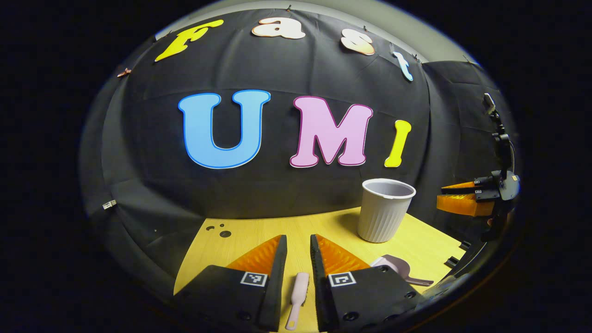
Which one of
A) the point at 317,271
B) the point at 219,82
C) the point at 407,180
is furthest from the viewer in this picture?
the point at 407,180

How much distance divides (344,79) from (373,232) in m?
0.652

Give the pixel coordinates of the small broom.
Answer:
[298,296]

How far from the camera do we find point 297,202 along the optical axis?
1.938 feet

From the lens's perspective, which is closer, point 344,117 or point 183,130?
point 183,130

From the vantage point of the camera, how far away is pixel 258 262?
81mm

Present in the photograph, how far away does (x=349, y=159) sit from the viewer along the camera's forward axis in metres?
0.552

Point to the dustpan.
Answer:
(398, 269)

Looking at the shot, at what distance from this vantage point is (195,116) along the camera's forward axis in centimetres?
35.7

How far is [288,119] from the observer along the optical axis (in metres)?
0.443

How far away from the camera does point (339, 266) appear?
0.243 ft

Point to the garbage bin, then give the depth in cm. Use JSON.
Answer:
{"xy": [385, 210], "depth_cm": 40.4}

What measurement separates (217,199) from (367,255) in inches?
23.95

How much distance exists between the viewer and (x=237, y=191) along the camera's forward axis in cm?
51.0

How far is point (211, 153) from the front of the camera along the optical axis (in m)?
0.419

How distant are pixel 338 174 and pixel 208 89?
59.0cm

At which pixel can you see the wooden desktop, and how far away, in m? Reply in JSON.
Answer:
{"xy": [259, 231], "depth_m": 0.564}

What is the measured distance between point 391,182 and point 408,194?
0.345 ft

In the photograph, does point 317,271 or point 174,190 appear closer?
point 317,271

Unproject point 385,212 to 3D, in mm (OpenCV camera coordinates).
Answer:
(295, 160, 409)

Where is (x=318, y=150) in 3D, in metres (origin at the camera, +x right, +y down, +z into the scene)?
(0.079, -0.078, 0.511)
